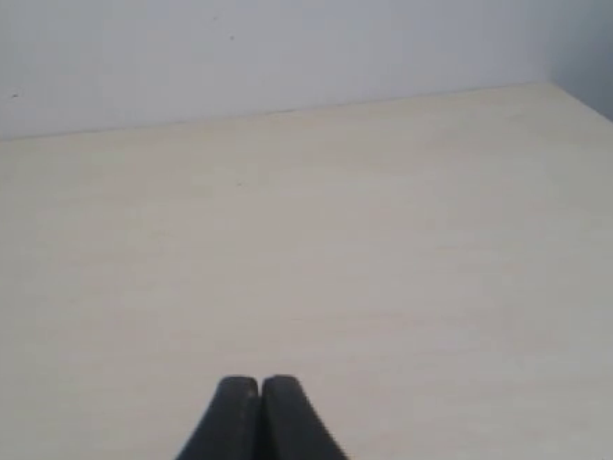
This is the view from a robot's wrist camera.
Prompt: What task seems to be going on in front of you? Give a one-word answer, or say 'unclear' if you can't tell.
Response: Unclear

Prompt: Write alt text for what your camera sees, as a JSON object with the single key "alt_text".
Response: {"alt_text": "A robot's dark gripper tips over a bare, pale surface with a light wall behind it."}

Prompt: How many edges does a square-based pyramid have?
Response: A square-based pyramid has eight edges.

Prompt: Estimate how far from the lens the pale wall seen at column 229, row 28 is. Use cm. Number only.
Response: 65.1

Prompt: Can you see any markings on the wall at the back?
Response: Yes, there are a few small dark specks on it.

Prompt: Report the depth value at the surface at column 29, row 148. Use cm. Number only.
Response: 63.9

